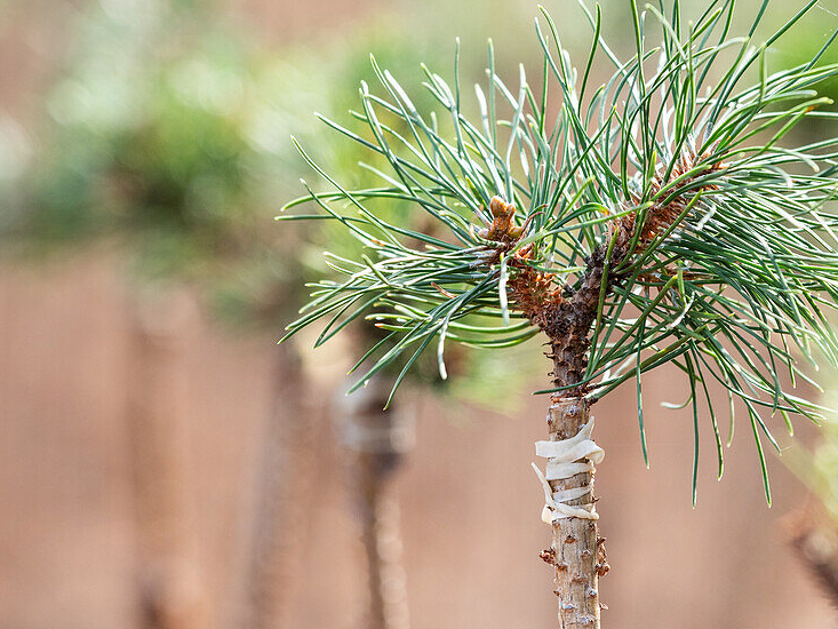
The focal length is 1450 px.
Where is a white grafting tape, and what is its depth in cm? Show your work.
Location: (567, 467)
Endpoints: (556, 519), (589, 417)
Size in the image = √((589 − 556)² + (519 − 417)²) = 107 px
Physical size ≈ 2.5 cm
Depth = focal length × physical size / size in the image = 1450 × 2.5 / 107 = 33.9 cm
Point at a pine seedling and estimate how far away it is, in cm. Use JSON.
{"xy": [616, 233], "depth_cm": 31.9}
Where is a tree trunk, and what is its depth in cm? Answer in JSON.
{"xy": [576, 571], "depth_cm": 33.5}
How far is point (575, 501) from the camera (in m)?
0.336
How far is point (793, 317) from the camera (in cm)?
33.6
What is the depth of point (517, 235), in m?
0.339
